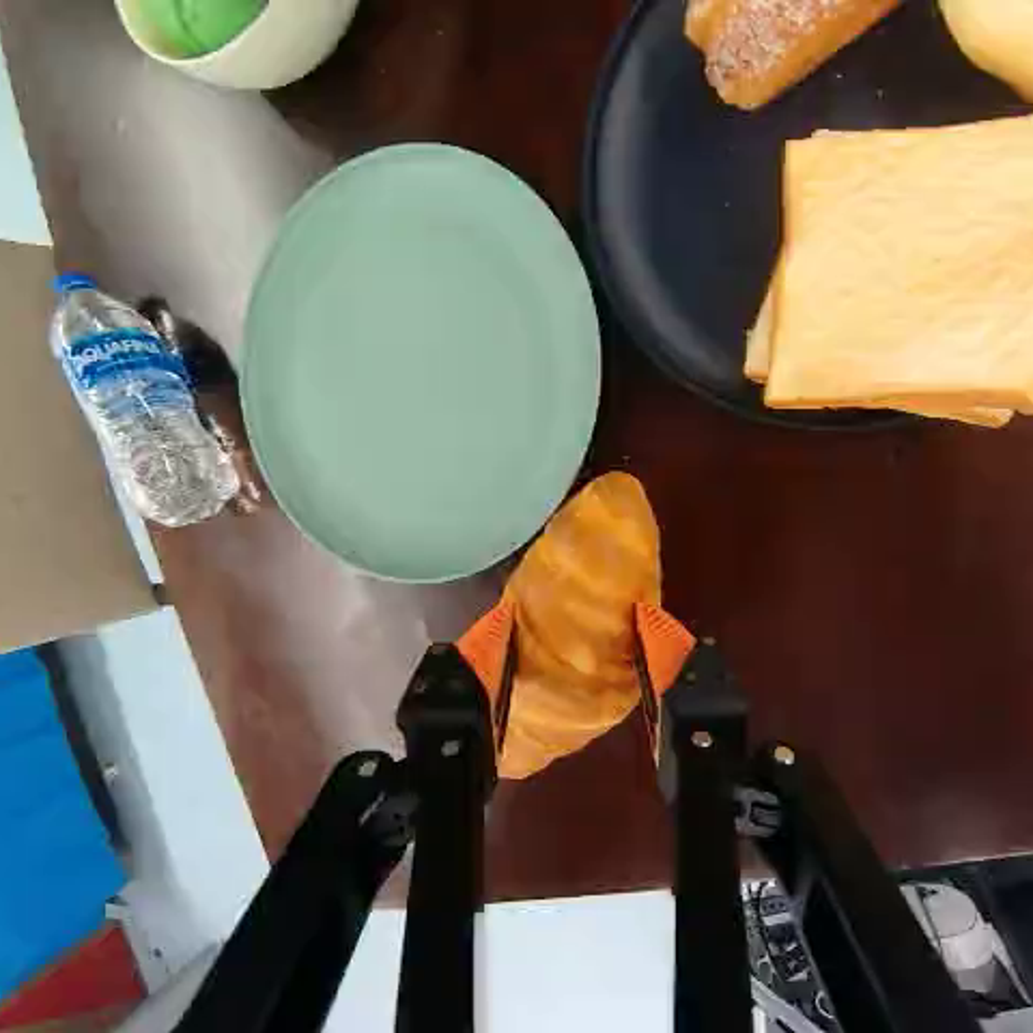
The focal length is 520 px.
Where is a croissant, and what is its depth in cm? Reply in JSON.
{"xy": [586, 595], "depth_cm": 18.1}
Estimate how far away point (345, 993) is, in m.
1.527
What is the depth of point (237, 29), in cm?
26.7
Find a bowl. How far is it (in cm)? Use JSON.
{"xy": [270, 39], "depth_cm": 27.4}
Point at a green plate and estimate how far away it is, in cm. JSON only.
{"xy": [420, 364], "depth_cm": 32.3}
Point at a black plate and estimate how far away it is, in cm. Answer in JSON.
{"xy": [702, 323], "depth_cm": 26.4}
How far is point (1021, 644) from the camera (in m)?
0.245
